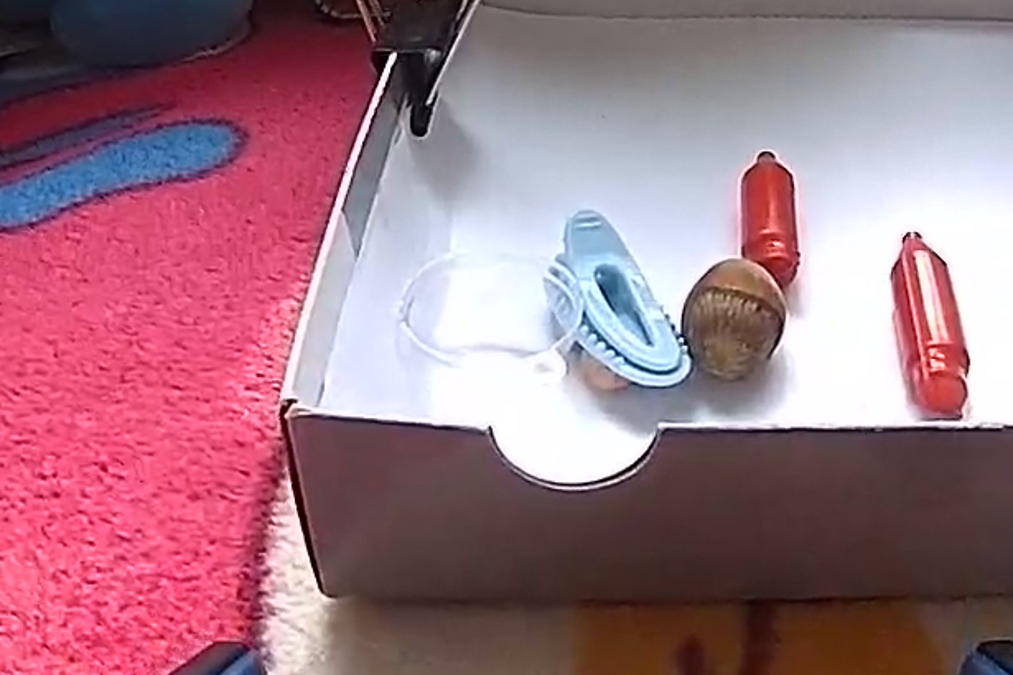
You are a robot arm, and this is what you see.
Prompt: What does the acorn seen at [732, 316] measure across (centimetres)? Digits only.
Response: 1.7

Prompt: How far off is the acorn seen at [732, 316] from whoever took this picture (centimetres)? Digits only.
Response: 20.1

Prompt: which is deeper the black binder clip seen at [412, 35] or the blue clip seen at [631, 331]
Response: black binder clip

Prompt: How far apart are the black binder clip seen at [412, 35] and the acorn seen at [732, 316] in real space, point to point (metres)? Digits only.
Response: 0.099

